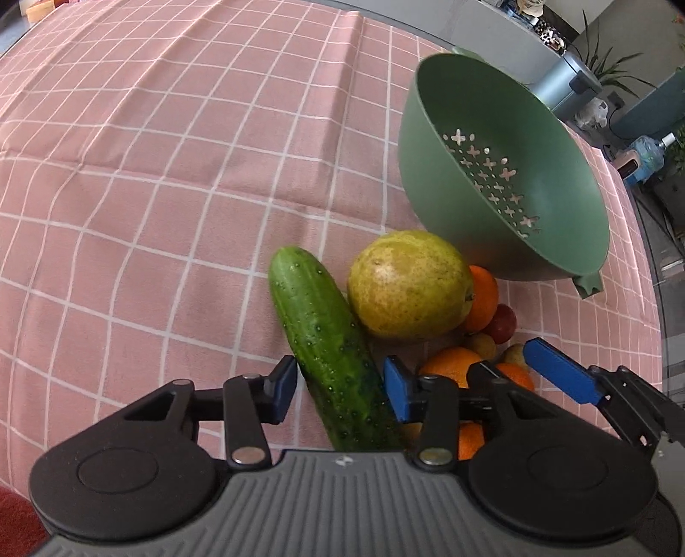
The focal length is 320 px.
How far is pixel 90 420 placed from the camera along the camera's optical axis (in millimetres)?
124

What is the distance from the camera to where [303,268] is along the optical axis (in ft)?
0.521

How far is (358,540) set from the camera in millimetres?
39

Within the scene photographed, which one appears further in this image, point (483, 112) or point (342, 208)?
point (483, 112)

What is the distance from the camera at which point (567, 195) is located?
23.0 cm

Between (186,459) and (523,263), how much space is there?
0.174 meters

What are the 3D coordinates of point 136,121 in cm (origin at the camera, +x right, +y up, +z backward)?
(-15.8, 12.7, -18.1)

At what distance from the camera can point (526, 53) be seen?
108.7cm

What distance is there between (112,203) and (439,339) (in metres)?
0.231

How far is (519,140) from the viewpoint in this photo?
0.250 meters

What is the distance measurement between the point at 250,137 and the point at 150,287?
0.125m

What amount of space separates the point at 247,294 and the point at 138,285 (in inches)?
2.58

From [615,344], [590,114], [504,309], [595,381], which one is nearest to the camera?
[595,381]

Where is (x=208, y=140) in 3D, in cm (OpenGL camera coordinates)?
(-9.5, 10.4, -19.4)

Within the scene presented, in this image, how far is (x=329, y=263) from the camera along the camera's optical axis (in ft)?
0.637

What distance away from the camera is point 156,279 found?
15.9cm

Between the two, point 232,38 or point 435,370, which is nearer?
point 435,370

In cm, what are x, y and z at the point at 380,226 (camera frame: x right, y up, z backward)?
(2.5, 4.1, -21.1)

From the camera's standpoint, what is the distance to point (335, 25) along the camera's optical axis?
0.287 metres

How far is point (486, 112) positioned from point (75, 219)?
1.112ft

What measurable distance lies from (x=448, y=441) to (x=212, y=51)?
339 millimetres

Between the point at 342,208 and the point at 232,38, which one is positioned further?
the point at 232,38

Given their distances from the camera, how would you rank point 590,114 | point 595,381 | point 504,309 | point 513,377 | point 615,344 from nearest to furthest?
point 595,381, point 513,377, point 504,309, point 615,344, point 590,114
